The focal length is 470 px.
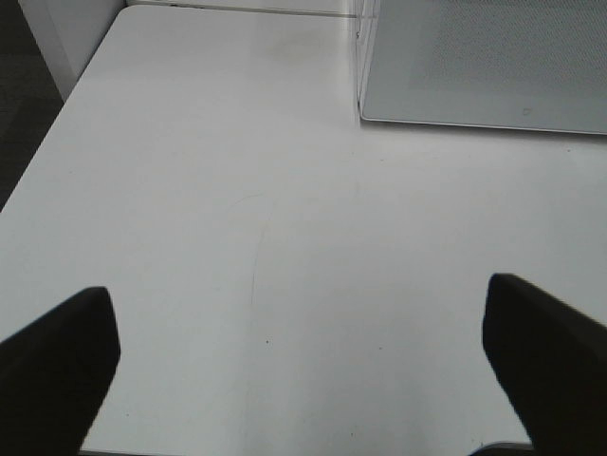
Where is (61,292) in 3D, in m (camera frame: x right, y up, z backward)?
(-0.204, -0.072, -0.400)

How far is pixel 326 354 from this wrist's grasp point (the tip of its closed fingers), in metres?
0.26

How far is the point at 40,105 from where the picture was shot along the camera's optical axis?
5.896ft

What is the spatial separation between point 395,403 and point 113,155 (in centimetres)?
37.1

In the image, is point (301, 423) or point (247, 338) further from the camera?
point (247, 338)

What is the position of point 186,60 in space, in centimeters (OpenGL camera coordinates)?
(-15.2, 19.3, -61.9)

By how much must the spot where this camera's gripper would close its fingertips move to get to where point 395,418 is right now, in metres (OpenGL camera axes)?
(0.068, -0.120, -0.218)

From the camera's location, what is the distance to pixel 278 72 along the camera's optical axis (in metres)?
0.60

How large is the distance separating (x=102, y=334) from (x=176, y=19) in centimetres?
65.7

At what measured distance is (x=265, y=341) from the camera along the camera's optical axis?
0.37 m

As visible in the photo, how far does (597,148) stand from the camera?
0.52m

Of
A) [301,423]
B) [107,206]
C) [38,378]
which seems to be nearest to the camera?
[38,378]

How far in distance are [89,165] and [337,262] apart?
0.921 ft

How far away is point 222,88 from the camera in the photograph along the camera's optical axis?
581 mm

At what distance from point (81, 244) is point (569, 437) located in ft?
1.39

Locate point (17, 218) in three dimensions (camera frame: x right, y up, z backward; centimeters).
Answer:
(-27.0, -1.0, -45.0)

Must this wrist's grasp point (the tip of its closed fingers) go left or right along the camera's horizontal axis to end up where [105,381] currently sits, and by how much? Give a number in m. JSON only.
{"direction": "left", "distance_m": 0.047}

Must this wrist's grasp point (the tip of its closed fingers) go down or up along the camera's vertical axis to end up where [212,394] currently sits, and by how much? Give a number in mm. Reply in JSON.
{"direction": "down", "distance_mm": 107}

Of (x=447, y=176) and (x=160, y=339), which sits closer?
(x=160, y=339)

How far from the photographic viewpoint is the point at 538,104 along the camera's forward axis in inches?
19.58

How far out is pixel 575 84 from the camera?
0.47m

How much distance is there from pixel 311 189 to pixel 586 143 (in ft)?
1.03

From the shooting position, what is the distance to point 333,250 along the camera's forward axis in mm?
431

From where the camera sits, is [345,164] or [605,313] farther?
[345,164]

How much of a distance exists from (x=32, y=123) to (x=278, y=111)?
1532 mm

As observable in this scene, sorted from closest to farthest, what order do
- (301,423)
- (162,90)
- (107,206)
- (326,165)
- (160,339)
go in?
1. (301,423)
2. (160,339)
3. (107,206)
4. (326,165)
5. (162,90)

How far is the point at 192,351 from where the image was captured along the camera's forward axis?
36.8cm
